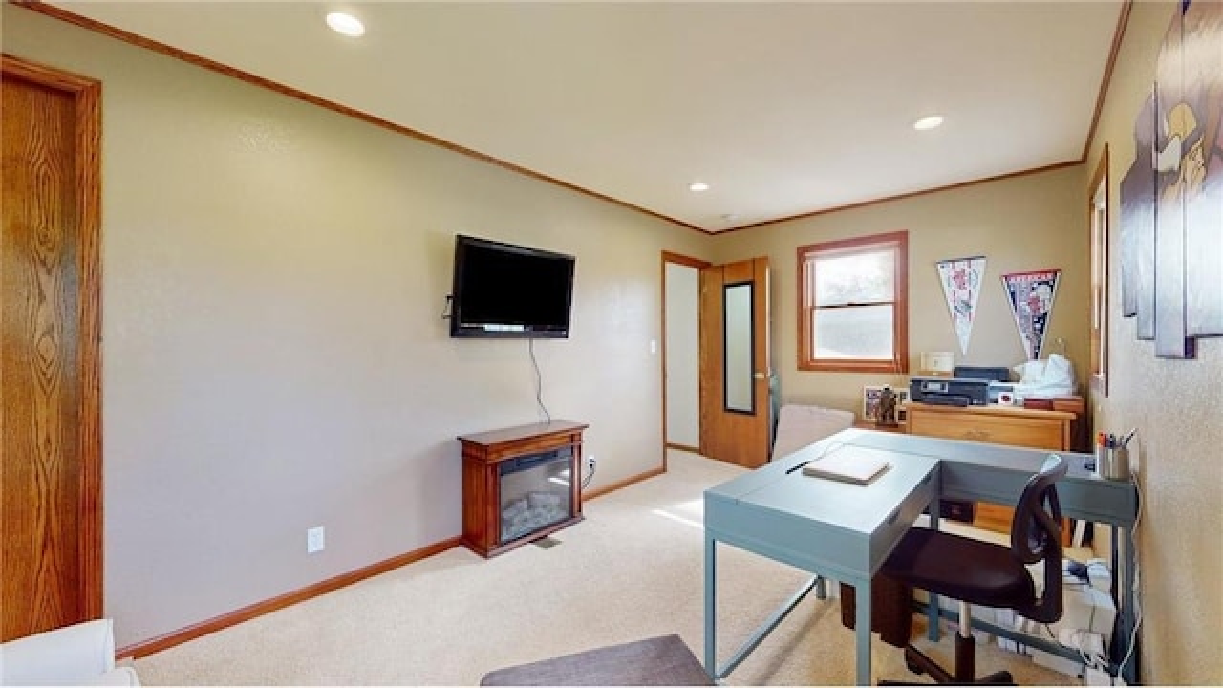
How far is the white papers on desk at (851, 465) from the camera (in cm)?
186.5
